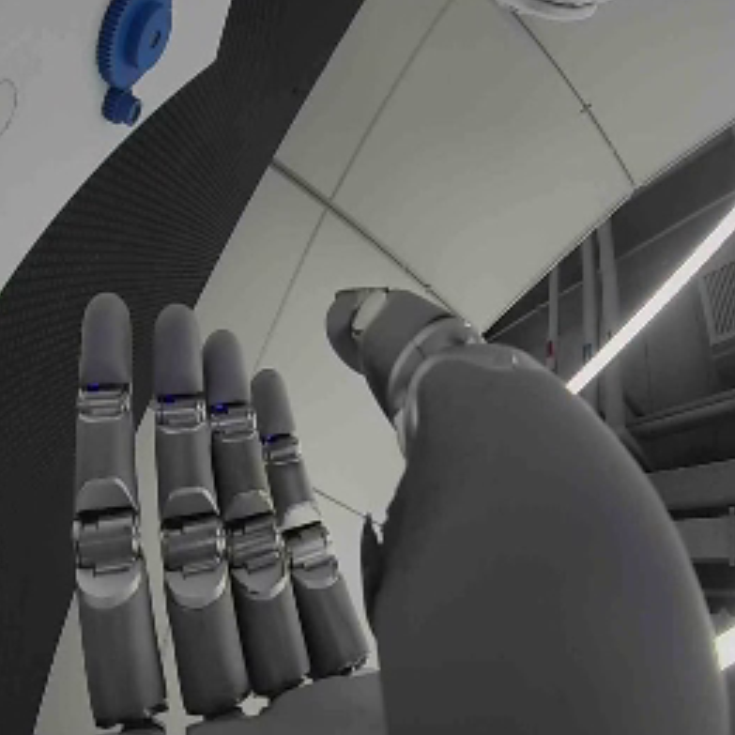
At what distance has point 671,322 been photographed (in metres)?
2.636

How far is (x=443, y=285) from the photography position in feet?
5.134

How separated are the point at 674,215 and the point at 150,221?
13.158ft

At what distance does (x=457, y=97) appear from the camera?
118.8 centimetres

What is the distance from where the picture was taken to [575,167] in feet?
4.152

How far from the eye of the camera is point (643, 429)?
2.259 metres

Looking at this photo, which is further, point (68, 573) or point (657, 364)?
point (657, 364)

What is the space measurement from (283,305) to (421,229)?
1.871ft

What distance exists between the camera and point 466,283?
5.086 feet

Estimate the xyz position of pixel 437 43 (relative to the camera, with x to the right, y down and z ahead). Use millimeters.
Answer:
(220, -873, 1106)

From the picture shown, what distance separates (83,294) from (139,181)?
0.100 m

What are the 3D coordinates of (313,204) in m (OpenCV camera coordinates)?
(-0.186, -0.462, 1.296)

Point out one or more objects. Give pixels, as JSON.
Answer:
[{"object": "gear", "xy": [142, 18]}]

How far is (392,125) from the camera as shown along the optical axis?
1247mm

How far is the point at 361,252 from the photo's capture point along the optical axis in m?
1.377

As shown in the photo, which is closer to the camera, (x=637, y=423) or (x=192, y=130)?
(x=192, y=130)

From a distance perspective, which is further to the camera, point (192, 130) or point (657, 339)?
point (657, 339)

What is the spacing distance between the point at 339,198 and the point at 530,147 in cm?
71.5
